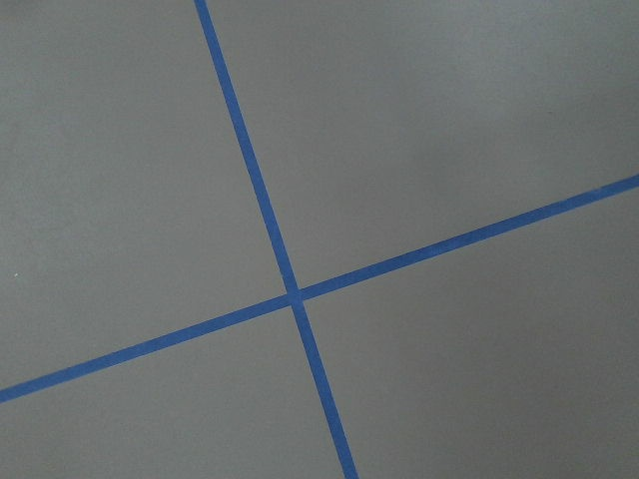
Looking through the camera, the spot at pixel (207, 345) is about 37.5cm away.
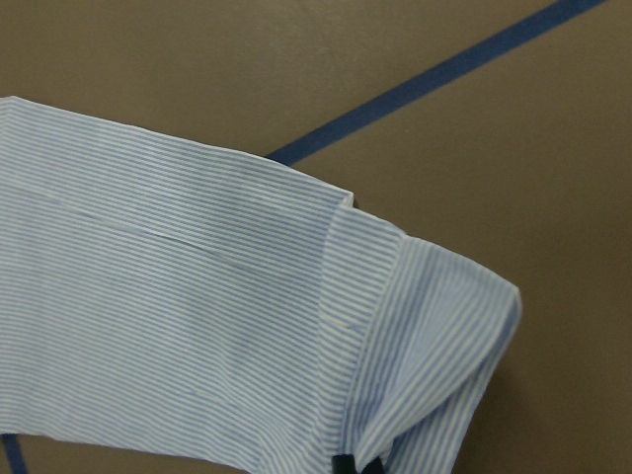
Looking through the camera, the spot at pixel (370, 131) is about 21.2cm away.
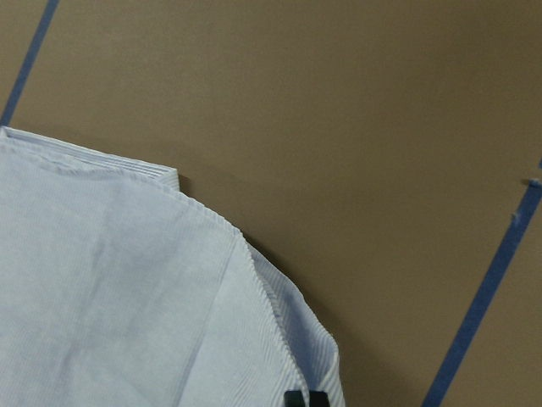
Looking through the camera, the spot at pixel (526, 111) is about 25.2cm away.
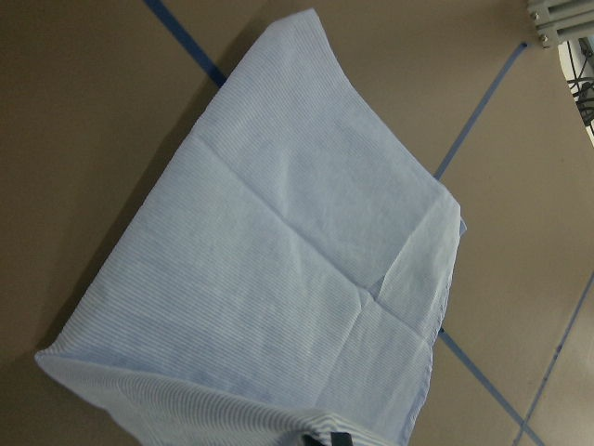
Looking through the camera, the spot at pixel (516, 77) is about 54.0cm away.
